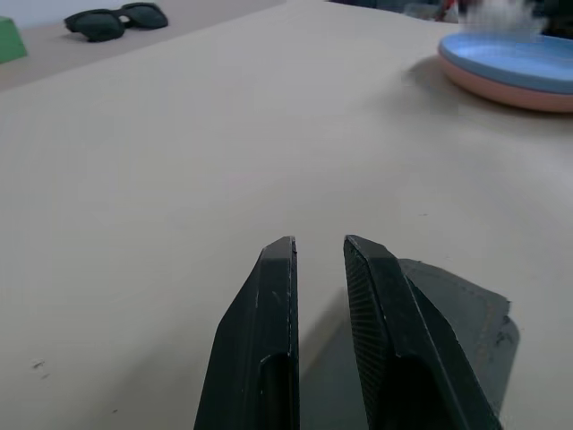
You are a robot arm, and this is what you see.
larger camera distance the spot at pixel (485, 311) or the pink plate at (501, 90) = The pink plate at (501, 90).
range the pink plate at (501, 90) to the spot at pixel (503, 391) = 0.284 m.
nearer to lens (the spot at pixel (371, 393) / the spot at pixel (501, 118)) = The spot at pixel (371, 393).
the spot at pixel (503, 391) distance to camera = 0.131 m.
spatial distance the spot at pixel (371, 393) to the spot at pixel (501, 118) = 0.328 m.
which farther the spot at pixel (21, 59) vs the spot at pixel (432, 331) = The spot at pixel (21, 59).
